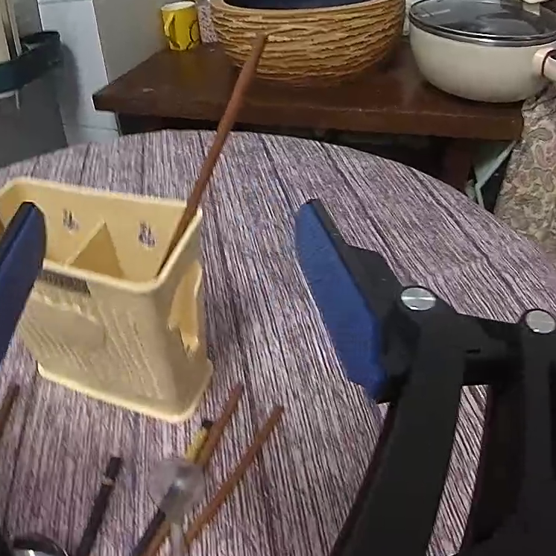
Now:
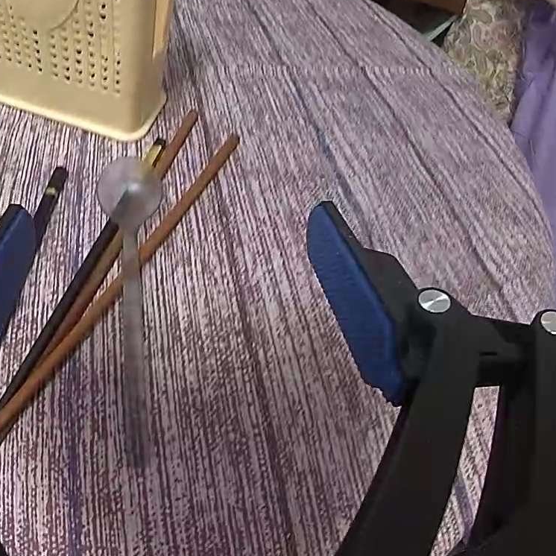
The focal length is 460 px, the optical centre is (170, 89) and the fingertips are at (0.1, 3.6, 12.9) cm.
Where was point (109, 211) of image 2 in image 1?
[157, 502]
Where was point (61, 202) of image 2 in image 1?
[117, 488]
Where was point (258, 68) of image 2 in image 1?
[306, 314]
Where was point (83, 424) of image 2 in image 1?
out of view
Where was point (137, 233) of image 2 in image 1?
[184, 518]
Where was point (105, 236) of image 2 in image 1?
[155, 522]
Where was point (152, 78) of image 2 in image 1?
[192, 376]
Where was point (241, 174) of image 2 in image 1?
[284, 446]
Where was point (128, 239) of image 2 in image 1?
[175, 525]
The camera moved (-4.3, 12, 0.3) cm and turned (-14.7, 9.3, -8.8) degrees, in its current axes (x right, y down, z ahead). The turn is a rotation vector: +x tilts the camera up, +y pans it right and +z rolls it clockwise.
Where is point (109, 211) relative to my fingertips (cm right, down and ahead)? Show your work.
In image 1: (157, 502)
Lens distortion: too large to triangulate
Depth by eye ≈ 23.8 cm
Right of the camera ≈ -3.3 cm
Down from the camera ≈ 6.5 cm
Offset = (right, down, depth) - fingertips = (-3.3, 6.5, 23.8) - (0.1, 3.6, 12.9) = (-3.4, 2.9, 10.9) cm
Would the fingertips close on that exact spot? no
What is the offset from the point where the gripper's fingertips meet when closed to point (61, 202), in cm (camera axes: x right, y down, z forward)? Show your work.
In image 1: (117, 488)
Lens distortion: too large to triangulate
Depth by eye ≈ 25.4 cm
Right of the camera ≈ -6.3 cm
Down from the camera ≈ 6.5 cm
Offset = (right, down, depth) - fingertips = (-6.3, 6.5, 25.4) - (0.1, 3.6, 12.9) = (-6.4, 2.9, 12.5) cm
Would the fingertips close on that exact spot? no
